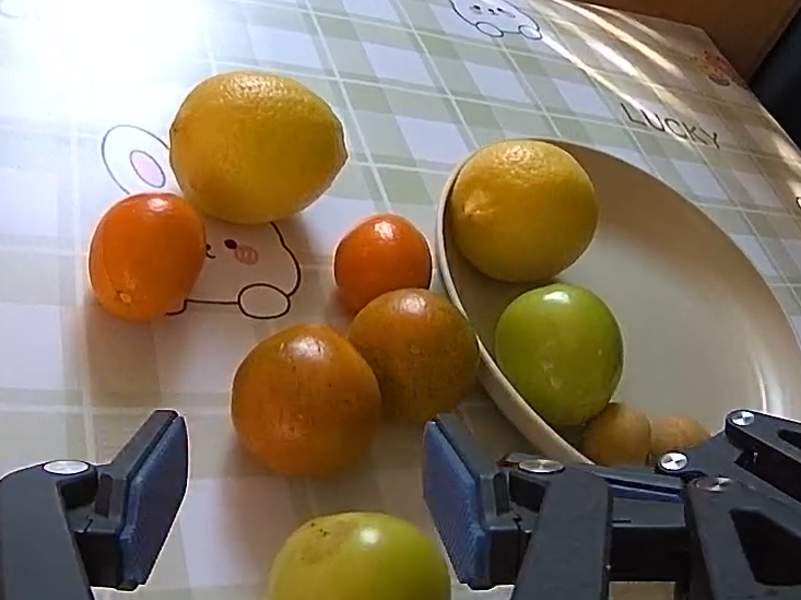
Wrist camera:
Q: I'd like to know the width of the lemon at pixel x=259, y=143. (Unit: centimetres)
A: 6.3 cm
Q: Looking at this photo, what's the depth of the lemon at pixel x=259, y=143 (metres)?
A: 0.269 m
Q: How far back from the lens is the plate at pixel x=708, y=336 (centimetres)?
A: 34.4 cm
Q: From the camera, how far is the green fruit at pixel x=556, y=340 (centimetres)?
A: 25.9 cm
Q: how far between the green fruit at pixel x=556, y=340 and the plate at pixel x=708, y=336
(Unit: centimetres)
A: 13.6 cm
